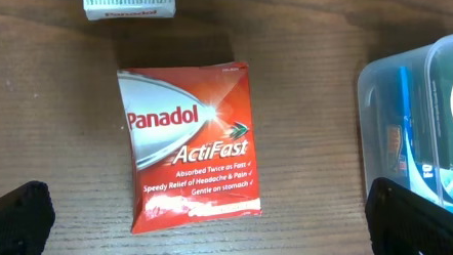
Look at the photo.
[INFO] lateral gap to the red packet at (186, 102): Left 0.7 cm.
[INFO] the red packet at (186, 102) distance along gripper axis: 7.6 cm.
